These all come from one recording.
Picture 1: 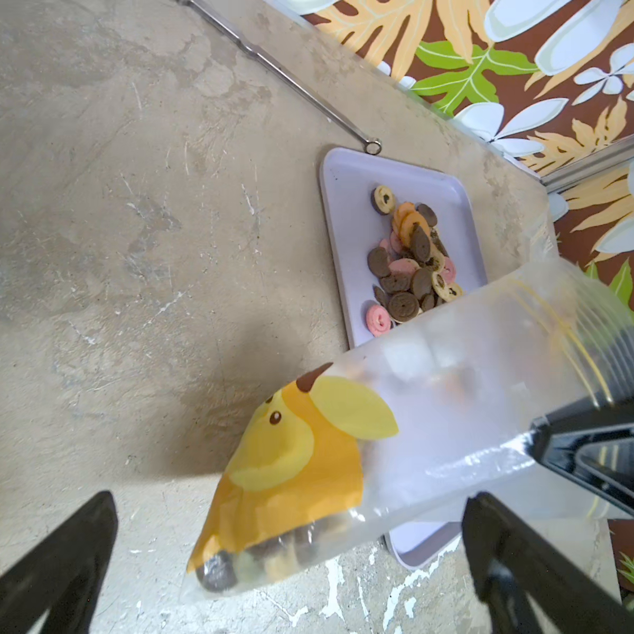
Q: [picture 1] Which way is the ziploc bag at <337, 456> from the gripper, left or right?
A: right
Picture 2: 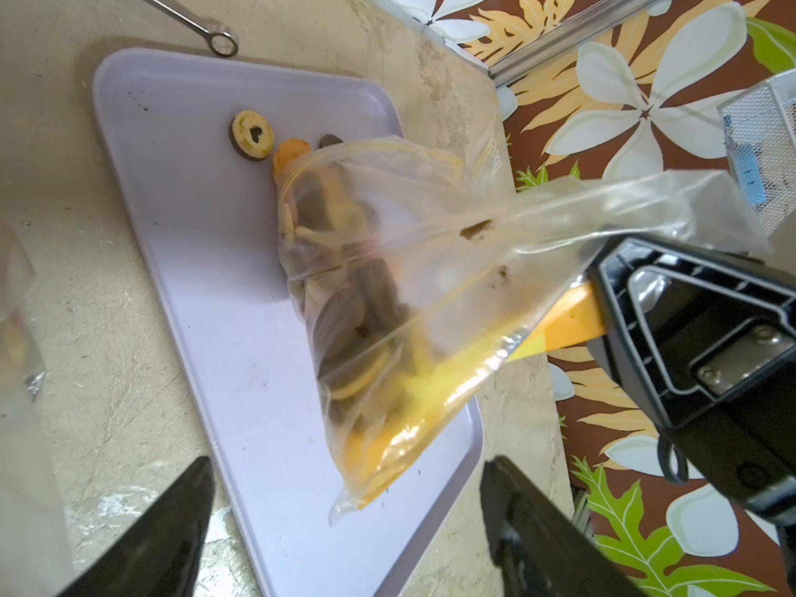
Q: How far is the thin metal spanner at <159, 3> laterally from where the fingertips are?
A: left: 11.6 cm
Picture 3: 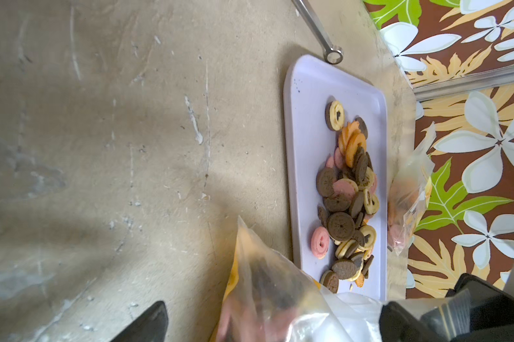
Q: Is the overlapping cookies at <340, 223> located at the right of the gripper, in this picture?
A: yes
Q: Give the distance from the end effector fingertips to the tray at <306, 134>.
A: 16.0 cm
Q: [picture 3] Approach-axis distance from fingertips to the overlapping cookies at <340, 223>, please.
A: 14.0 cm
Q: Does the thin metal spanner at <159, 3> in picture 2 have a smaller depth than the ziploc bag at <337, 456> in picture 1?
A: no
